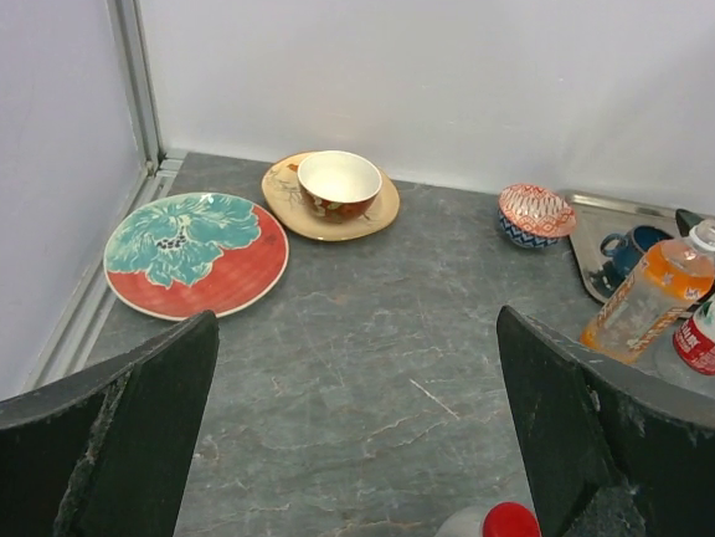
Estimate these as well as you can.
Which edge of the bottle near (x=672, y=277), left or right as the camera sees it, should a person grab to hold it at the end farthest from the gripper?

Right.

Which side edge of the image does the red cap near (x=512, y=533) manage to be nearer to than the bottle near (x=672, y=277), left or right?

Left.

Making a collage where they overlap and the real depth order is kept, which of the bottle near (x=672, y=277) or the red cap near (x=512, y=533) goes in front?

The red cap.

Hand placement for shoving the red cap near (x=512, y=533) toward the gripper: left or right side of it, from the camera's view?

Right.

